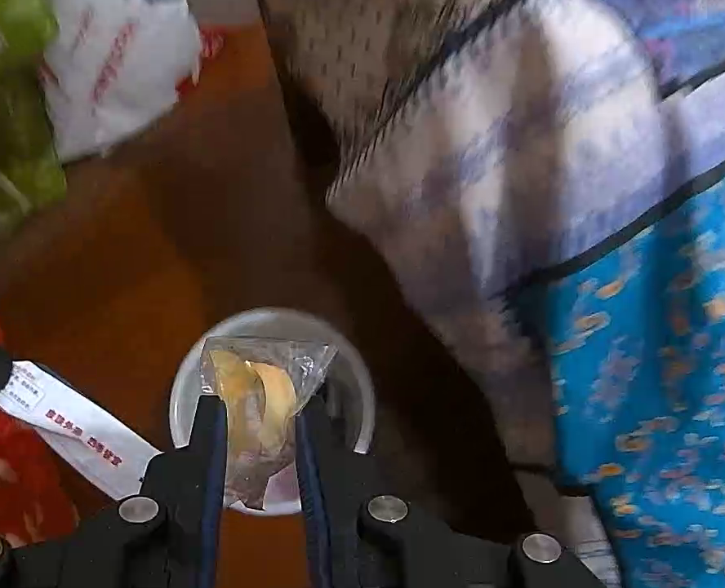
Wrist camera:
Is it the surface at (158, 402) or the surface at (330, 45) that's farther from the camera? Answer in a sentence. Of the surface at (158, 402) and the surface at (330, 45), the one sitting further away is the surface at (158, 402).
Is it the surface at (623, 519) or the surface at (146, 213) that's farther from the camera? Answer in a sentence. Of the surface at (623, 519) and the surface at (146, 213), the one sitting further away is the surface at (146, 213).
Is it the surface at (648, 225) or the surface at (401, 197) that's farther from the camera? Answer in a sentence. Of the surface at (648, 225) and the surface at (401, 197), the one sitting further away is the surface at (401, 197).
